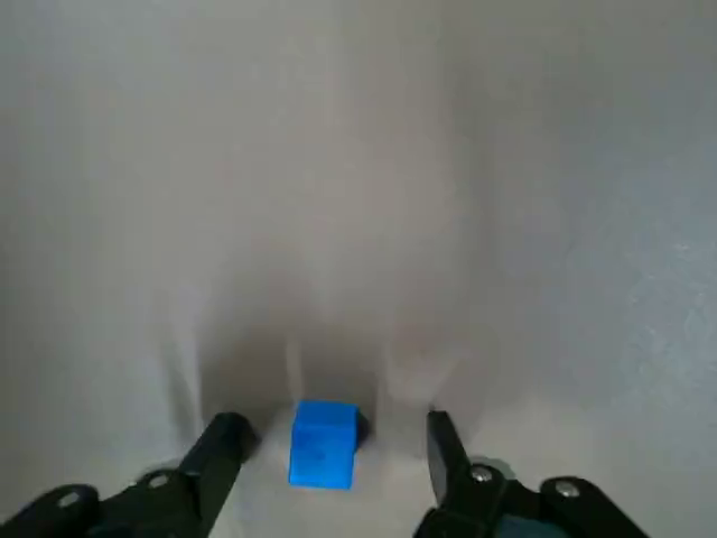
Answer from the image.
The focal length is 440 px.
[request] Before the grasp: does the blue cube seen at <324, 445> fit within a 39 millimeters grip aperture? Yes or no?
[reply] Yes.
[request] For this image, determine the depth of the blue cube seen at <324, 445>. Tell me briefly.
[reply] Estimated at 130 millimeters.
